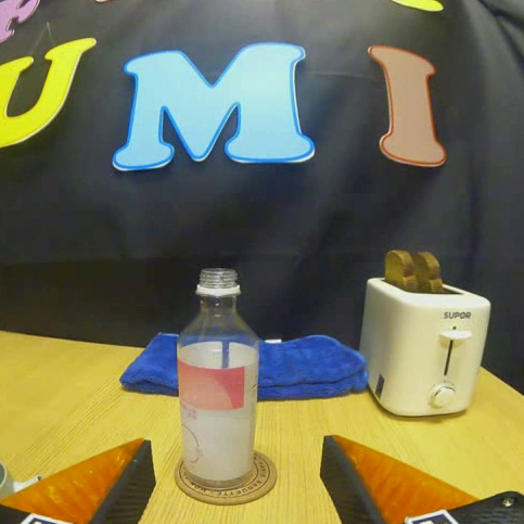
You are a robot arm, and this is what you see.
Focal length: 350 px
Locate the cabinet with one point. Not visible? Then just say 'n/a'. n/a
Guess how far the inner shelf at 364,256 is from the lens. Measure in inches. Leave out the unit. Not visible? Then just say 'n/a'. n/a
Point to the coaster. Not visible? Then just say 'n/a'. 230,495
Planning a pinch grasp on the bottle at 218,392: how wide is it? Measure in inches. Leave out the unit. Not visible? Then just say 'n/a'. 2.0
